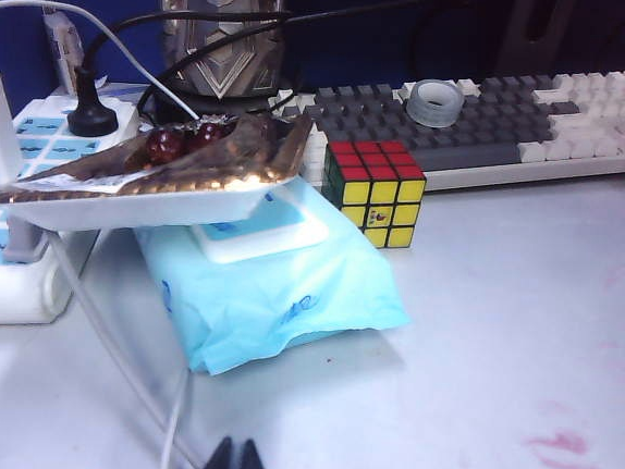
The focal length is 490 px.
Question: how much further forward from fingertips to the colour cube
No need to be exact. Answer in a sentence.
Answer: To be level with the colour cube, the gripper must still advance 233 mm.

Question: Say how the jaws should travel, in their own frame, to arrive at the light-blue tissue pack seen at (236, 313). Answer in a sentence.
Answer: The fingertips will meet the light-blue tissue pack seen at (236, 313) after a gripper-frame move of 16 mm to the left, 66 mm down and 129 mm forward.

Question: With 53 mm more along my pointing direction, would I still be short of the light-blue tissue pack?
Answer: Yep

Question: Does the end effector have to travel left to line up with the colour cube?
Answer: Nope

